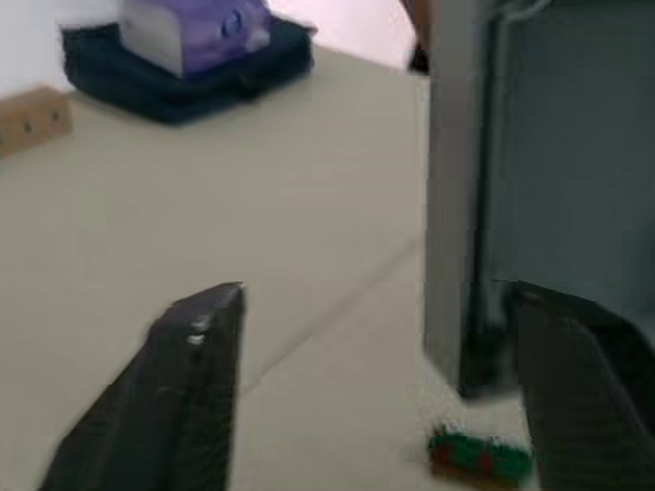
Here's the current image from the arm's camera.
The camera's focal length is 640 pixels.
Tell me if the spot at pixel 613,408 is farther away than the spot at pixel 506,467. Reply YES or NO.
NO
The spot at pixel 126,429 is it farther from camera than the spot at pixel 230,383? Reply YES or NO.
NO
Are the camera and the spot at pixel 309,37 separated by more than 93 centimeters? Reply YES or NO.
NO
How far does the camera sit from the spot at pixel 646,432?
Maybe 6.2 centimeters.
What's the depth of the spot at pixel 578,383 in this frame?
About 7.4 centimeters from the camera.
